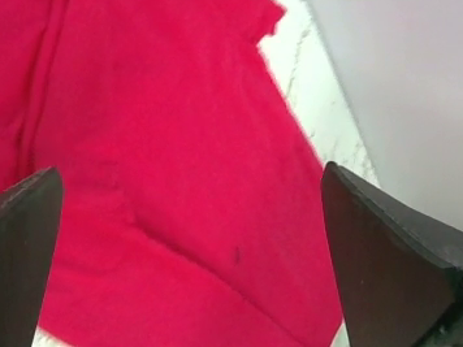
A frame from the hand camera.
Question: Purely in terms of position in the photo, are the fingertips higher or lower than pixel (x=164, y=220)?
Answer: higher

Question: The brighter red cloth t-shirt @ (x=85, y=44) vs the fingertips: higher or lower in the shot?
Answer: higher

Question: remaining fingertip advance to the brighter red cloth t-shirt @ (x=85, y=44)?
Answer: approx. 7.1in

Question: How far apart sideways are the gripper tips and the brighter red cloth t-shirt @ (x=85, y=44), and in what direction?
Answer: 2.9in left

